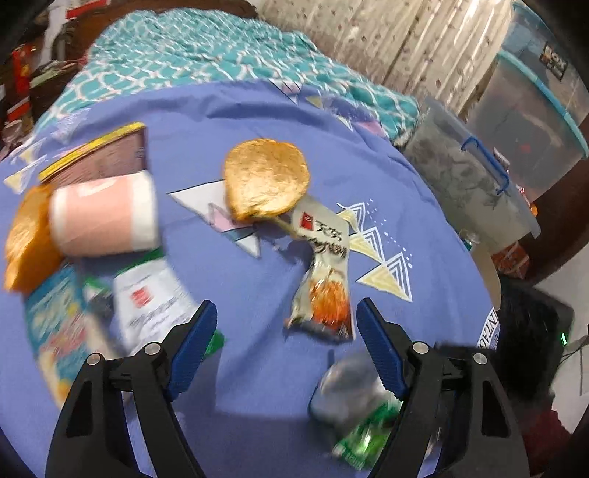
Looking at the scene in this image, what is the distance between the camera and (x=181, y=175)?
221 millimetres

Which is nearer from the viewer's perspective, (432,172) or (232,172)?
(232,172)

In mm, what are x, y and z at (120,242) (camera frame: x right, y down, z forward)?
(-117, -3, 126)

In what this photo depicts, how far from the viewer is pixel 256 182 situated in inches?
8.02

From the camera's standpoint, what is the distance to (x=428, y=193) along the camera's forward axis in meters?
0.384

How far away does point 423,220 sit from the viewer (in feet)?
1.083

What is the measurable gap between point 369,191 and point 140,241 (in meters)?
0.301

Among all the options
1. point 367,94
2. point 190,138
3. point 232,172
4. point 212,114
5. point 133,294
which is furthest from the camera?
point 367,94

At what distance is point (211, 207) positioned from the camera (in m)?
0.210

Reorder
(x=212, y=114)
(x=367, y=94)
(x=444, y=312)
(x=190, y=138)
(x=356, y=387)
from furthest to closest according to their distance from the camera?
(x=367, y=94), (x=212, y=114), (x=190, y=138), (x=444, y=312), (x=356, y=387)

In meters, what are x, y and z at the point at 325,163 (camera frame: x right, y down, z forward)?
(0.056, -0.128, 0.324)

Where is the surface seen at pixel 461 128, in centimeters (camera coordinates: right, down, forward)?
(40.8, -28.2, 36.1)

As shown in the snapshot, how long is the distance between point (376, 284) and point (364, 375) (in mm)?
122

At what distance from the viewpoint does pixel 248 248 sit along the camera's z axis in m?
0.197

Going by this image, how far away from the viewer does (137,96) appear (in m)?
0.254

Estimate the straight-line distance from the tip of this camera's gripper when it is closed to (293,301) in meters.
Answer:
0.050

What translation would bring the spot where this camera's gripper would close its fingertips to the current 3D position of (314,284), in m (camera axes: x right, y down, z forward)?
(0.020, -0.006, 0.044)

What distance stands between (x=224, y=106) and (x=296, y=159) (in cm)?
22.0

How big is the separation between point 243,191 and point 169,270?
3.72 inches

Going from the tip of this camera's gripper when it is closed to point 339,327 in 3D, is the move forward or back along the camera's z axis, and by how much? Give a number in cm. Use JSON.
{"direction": "forward", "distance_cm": 3.4}

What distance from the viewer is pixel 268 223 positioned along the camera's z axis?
221 millimetres

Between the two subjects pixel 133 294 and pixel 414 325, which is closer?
pixel 133 294

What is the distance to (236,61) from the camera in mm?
595

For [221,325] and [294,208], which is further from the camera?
[294,208]

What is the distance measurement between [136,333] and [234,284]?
8.5 cm

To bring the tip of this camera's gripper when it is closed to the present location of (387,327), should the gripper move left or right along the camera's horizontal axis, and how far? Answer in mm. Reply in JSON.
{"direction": "right", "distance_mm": 41}

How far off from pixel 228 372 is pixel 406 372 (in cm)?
11.4
